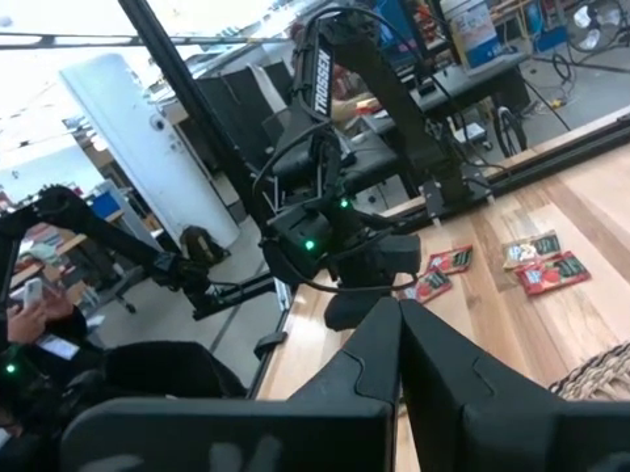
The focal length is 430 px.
Prompt: Checking: how far is point [584, 110] from my camera right now? (in cm) Return JSON.
Response: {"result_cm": 317.1}

Prompt: point [563, 437] vs point [366, 341], which is further away
Return JSON.
Response: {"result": "point [366, 341]"}

Prompt: What distance separates point [164, 362] from the camera? (in cm) Return JSON.
Response: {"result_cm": 164.6}

Prompt: Depth order question: does point [576, 370] come after point [596, 36] going away from the camera? Return JSON.
Response: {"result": false}

Prompt: How far from the camera would you say point [582, 227] is? (in cm) Return JSON.
Response: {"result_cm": 55.4}

Prompt: How far would I have to move to get from point [596, 36] to point [584, 110] in a straight line? (in cm) Return JSON.
Response: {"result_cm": 186.9}

Prompt: Next, the distance between point [366, 341] and point [563, 437]. (in cm) Return JSON.
Response: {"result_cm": 4.7}

